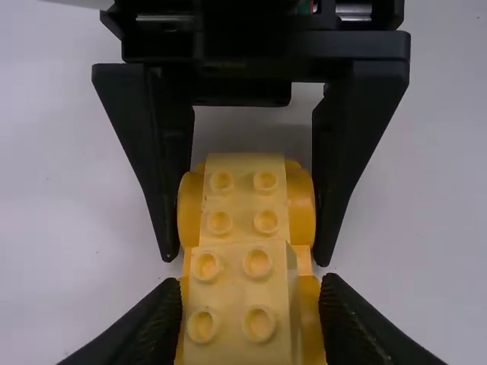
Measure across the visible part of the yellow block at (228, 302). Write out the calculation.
Real size ≈ 3.5 cm
Edges: (187, 302), (299, 302)
Apparent size = 299 - 187 = 112 px
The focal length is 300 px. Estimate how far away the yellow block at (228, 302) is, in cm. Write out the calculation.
Depth = focal length * real size / apparent size = 300 * 3.5 / 112 = 9.4 cm
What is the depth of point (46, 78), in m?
0.202
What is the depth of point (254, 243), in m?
0.098
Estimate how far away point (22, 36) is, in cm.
22.5
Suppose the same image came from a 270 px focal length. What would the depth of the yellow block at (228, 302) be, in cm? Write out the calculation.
Depth = focal length * real size / apparent size = 270 * 3.5 / 112 = 8.4 cm
